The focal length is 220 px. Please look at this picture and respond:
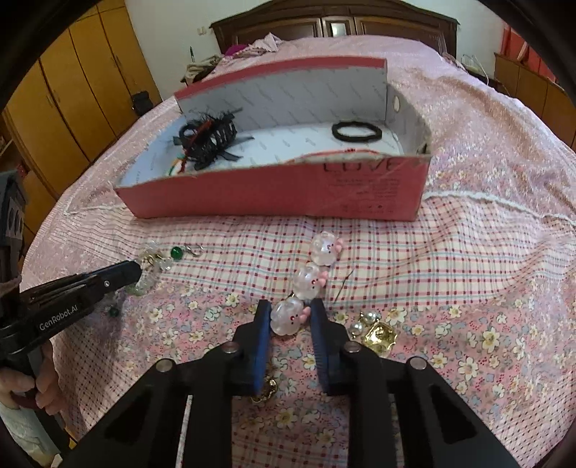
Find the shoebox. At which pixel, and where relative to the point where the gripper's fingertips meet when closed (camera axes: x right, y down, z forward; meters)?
(252, 194), offset (-0.024, -0.072, 0.009)

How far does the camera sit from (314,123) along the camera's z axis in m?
0.235

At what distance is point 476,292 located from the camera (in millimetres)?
92

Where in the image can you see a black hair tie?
(356, 130)

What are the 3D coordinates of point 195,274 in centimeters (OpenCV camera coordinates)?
(-6.3, 1.6, 14.0)

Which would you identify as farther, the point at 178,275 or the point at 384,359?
the point at 178,275

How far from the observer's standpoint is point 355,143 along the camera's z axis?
19.2cm

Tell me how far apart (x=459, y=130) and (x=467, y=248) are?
18.5 cm

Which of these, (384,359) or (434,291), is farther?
(434,291)

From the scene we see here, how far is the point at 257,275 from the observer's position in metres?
0.131

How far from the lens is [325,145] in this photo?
0.649ft

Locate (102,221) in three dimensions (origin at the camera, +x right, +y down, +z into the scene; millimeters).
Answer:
(-252, -39, 220)

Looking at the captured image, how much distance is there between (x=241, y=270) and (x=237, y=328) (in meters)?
0.048

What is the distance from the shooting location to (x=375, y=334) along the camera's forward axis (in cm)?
9.8

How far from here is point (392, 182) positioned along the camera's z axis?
0.111m

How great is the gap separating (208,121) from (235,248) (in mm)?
148

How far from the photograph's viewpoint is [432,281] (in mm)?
104

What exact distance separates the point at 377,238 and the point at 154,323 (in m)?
0.155

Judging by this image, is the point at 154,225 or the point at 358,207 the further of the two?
the point at 154,225
